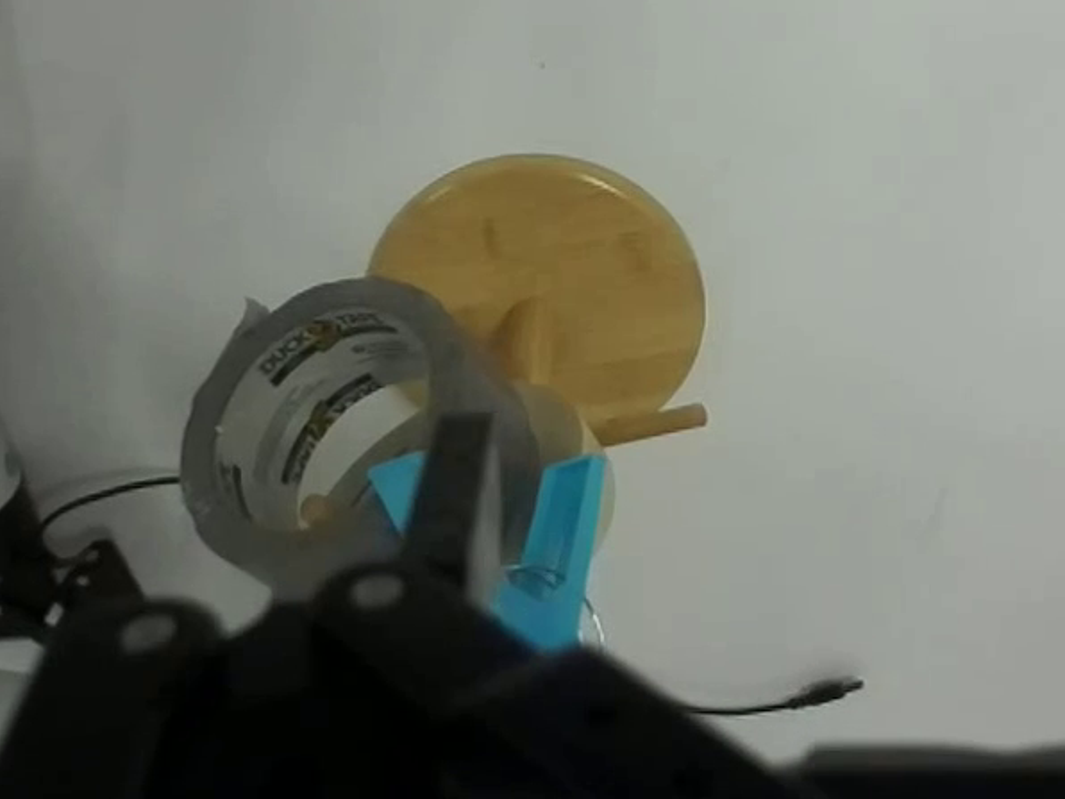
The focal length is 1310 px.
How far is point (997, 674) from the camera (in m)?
0.749
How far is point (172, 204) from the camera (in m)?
0.627
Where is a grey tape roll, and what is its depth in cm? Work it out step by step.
Location: (360, 335)
Edge pixels: (182, 462), (520, 405)
Apparent size = √((520 - 182)² + (462 - 405)²) = 343 px
Physical size ≈ 10.7 cm
Distance from the camera = focal length · physical size / apparent size = 1310 · 10.7 / 343 = 40.9 cm
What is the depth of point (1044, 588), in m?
0.717
